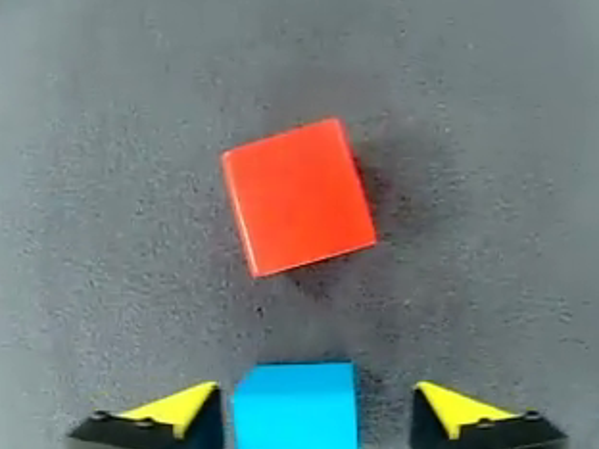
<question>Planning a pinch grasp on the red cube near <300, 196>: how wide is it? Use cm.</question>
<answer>2.9cm</answer>
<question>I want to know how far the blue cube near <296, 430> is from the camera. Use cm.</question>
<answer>8.4cm</answer>
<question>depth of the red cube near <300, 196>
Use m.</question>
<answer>0.086m</answer>
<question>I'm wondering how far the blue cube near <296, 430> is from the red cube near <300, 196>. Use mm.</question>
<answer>52mm</answer>
